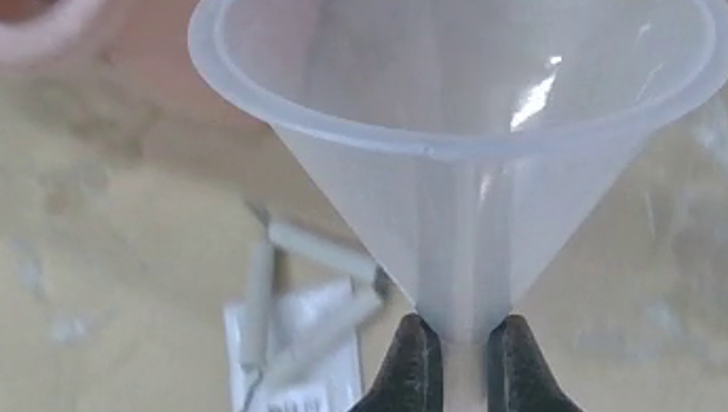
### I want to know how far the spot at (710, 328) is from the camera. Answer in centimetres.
I'd estimate 32.2 cm.

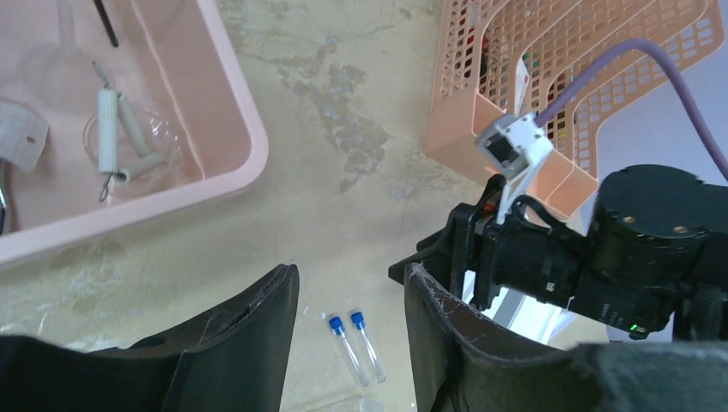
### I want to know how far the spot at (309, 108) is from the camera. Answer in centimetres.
I'd estimate 43.0 cm.

